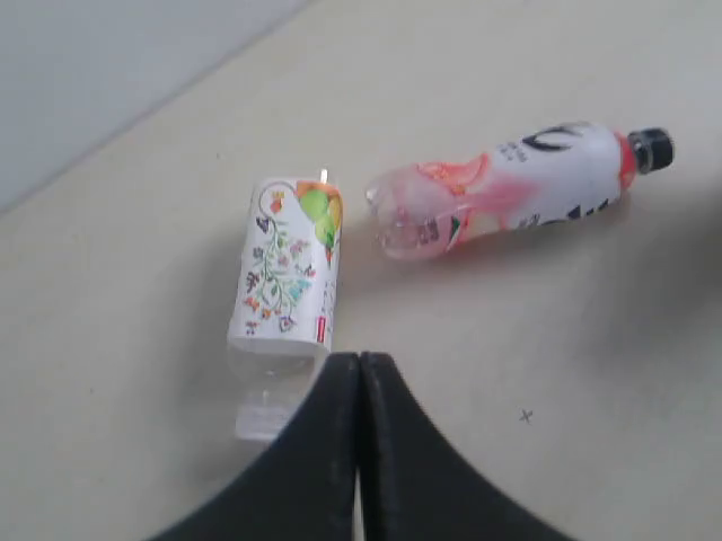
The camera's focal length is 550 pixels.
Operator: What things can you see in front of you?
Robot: Two bottles, a pale surface, a dark gripper part
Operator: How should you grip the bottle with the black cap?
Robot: Gently, across its middle
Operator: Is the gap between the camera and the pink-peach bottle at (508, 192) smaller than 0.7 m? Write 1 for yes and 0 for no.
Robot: 1
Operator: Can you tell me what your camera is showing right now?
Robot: Two bottles with mostly white, decorated labels lie on a pale surface, with a dark gripper part reaching in from the bottom.
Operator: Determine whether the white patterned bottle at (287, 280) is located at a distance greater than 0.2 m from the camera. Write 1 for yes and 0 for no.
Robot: 1
